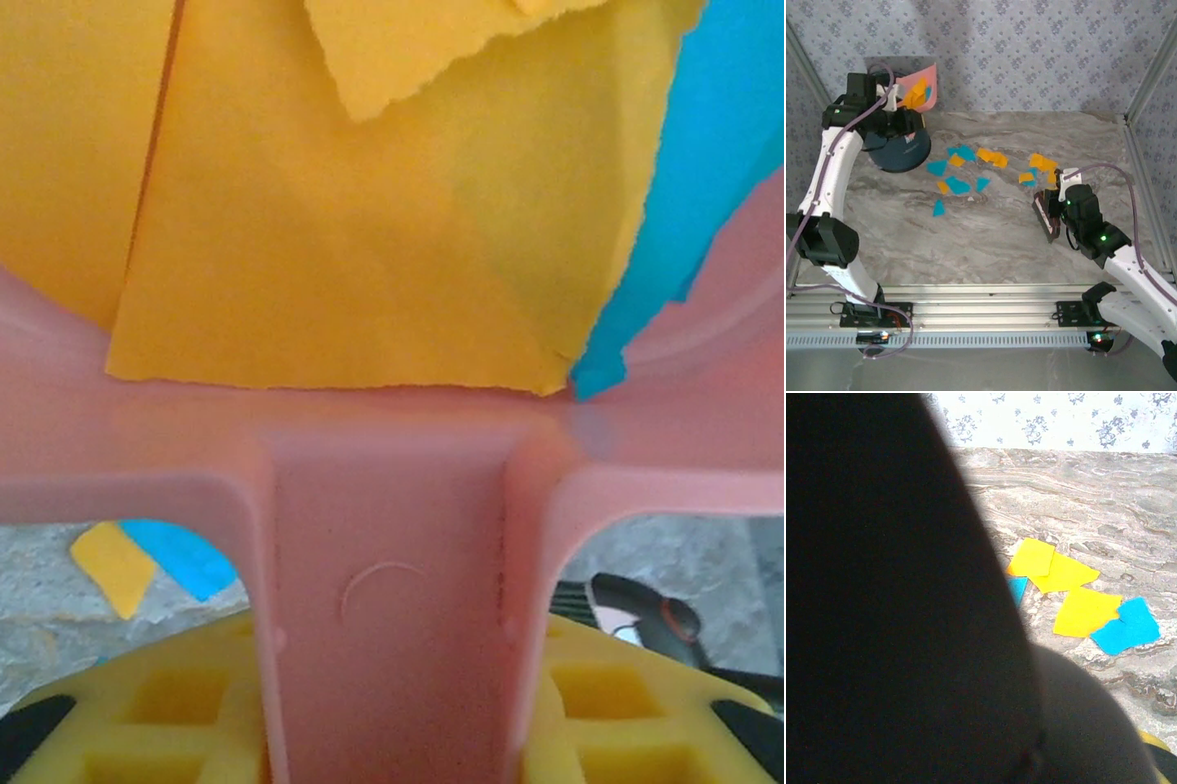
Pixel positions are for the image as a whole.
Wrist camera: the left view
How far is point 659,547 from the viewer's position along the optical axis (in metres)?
0.638

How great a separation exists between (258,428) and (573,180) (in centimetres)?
4.2

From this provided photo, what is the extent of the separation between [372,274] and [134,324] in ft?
0.089

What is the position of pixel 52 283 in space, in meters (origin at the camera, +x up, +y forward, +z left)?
(0.013, 0.075, 0.040)

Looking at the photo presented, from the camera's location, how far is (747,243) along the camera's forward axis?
0.266 ft

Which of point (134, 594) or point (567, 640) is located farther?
point (134, 594)

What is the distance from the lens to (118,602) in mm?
345

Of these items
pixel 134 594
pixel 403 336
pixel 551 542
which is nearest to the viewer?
pixel 551 542

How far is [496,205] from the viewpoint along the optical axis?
0.069m

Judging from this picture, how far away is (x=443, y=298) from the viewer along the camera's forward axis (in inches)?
2.83

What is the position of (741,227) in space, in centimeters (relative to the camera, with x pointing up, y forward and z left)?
(2.1, 8.1, -4.4)

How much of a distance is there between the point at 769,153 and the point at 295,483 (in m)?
0.067

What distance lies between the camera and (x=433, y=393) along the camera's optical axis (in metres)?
0.071

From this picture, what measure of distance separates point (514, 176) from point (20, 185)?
2.12 inches

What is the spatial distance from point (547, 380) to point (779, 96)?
0.138 feet

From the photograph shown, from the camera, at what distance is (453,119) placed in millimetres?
66

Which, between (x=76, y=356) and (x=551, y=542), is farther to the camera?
(x=76, y=356)

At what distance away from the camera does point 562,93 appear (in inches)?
2.59

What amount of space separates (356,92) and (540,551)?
0.047 metres

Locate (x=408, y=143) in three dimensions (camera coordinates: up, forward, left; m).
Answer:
(0.026, 0.067, -0.002)

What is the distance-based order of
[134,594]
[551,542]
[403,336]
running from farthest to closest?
1. [134,594]
2. [403,336]
3. [551,542]

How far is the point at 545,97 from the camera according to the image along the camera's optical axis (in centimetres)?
6.6
